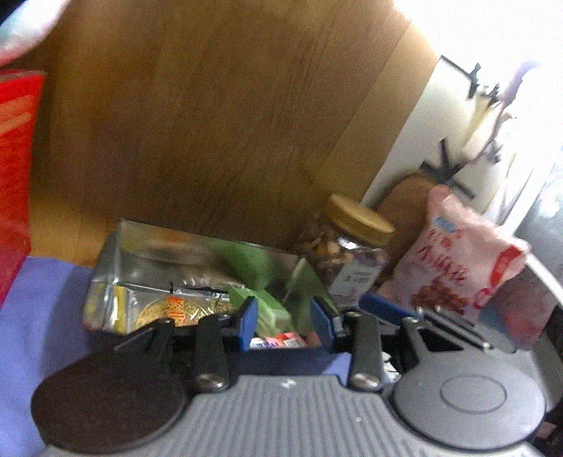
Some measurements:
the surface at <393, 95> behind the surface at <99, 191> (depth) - 37 mm
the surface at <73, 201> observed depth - 219 mm
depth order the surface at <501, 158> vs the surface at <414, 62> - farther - the surface at <501, 158>
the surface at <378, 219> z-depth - 315 mm
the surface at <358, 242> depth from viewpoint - 282 mm
